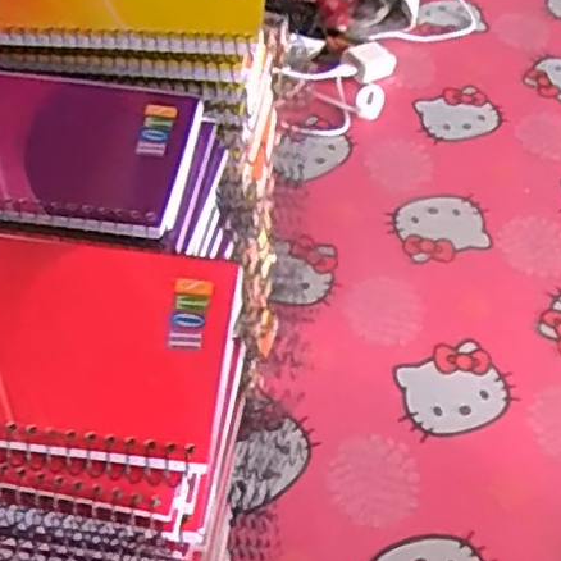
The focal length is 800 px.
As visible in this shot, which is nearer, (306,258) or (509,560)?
(509,560)

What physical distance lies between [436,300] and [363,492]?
0.18 m

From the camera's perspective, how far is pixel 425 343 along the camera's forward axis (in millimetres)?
618

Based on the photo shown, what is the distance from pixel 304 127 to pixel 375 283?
0.629ft

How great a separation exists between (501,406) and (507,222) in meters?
0.19

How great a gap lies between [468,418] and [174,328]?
36.5 centimetres

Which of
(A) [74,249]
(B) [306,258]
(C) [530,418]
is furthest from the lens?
(B) [306,258]

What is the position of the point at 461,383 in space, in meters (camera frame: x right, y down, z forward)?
(0.135, 0.077, 0.600)

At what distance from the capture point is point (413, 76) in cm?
82.3

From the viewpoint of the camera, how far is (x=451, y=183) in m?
0.73

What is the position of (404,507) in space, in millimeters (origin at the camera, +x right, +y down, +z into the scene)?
(83, 153, 534)

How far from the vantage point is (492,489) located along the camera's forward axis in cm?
54.8

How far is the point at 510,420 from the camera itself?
58.4cm

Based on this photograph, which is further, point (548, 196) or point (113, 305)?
point (548, 196)

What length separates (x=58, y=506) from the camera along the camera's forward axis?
253mm

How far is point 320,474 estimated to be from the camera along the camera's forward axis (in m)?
0.54

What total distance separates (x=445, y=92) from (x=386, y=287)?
0.26m

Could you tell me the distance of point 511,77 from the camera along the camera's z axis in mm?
835

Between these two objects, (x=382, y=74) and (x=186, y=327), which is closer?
(x=186, y=327)

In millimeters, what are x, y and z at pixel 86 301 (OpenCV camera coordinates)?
(-68, 7, 276)

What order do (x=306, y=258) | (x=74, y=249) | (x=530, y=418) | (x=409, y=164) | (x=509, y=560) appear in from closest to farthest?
(x=74, y=249) < (x=509, y=560) < (x=530, y=418) < (x=306, y=258) < (x=409, y=164)

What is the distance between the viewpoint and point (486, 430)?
578 millimetres

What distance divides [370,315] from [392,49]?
34.0 cm
